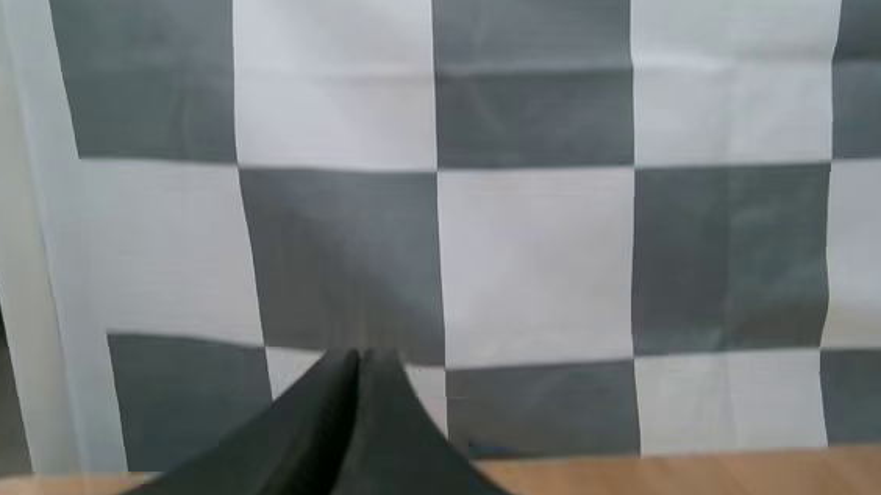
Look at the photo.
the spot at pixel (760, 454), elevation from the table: 0.0 centimetres
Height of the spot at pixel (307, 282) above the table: 14.2 centimetres
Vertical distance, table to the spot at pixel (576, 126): 26.1 centimetres
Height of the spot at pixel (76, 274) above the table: 14.1 centimetres
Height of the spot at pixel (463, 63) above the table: 31.1 centimetres
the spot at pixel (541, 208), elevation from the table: 19.7 centimetres
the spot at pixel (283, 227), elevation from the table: 18.7 centimetres
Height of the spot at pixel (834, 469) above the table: 0.0 centimetres
